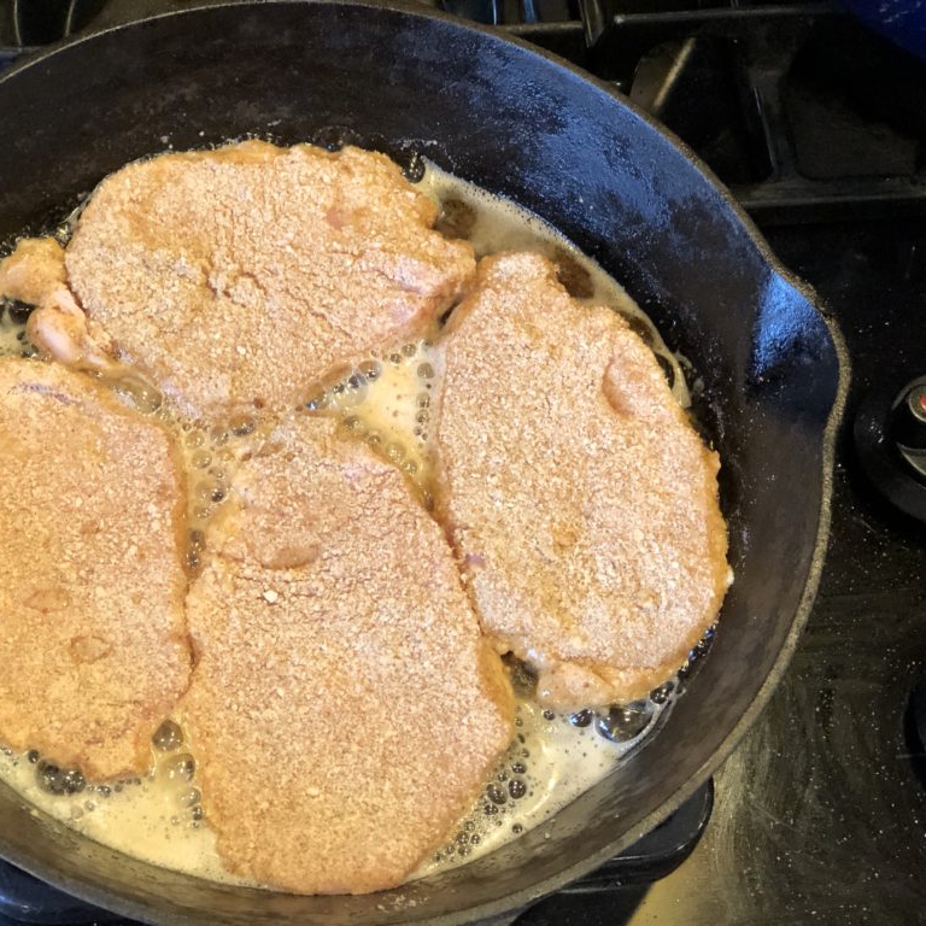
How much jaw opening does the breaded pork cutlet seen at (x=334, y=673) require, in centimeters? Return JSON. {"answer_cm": 8.8}
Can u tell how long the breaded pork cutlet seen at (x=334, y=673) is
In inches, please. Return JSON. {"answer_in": 5.3}
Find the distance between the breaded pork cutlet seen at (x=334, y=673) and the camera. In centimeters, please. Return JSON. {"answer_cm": 47.4}
